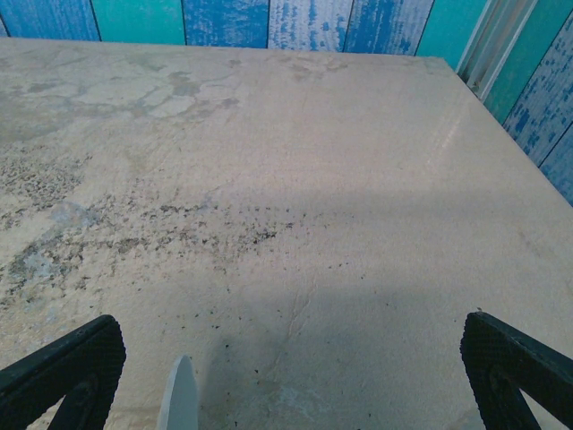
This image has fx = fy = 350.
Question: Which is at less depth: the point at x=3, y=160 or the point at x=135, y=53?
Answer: the point at x=3, y=160

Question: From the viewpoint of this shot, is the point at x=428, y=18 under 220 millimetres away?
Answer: no

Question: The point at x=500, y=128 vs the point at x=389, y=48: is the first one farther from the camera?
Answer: no

